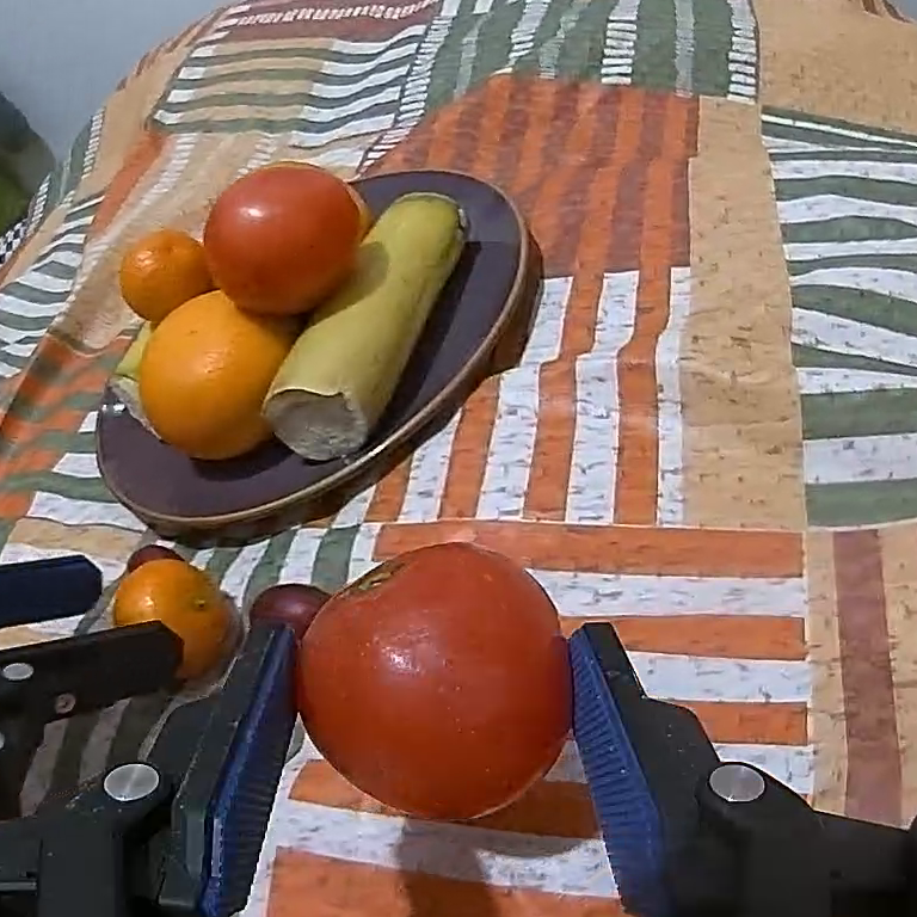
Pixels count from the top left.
Q: In the photo, is the red tomato at (431, 672) right or left of the dark plate at (252, 494)?
A: right
Q: In the photo, compared with the red tomato at (431, 672), is the dark plate at (252, 494) down or up?
A: up
Q: In this gripper camera view, is the red tomato at (431, 672) too wide to fit between fingers that open to 70 mm?
A: No.
Q: Is the dark plate at (252, 494) closer to the camera than the red tomato at (431, 672)? Answer closer if so, farther if not.
A: farther
